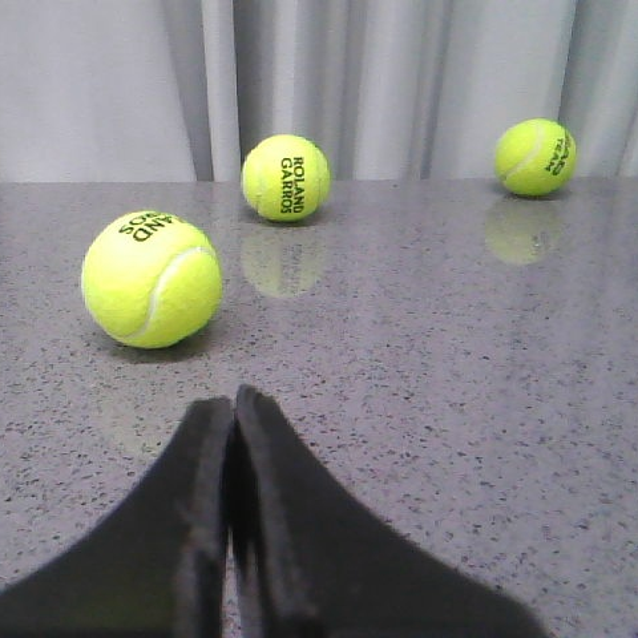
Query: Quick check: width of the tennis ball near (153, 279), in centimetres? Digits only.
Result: 6.9
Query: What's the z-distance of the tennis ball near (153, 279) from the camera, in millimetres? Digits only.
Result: 298
